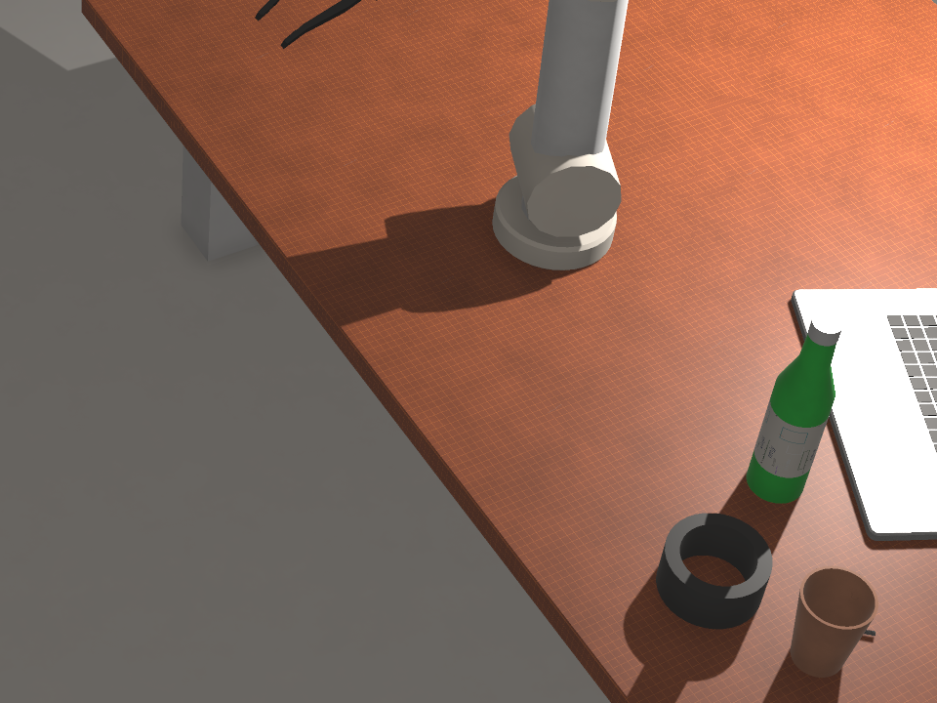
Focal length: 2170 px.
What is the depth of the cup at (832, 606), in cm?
205.2
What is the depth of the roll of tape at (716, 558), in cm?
218.9
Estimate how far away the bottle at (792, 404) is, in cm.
209.8
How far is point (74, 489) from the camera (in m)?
3.223
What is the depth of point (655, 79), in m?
2.665
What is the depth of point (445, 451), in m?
2.199
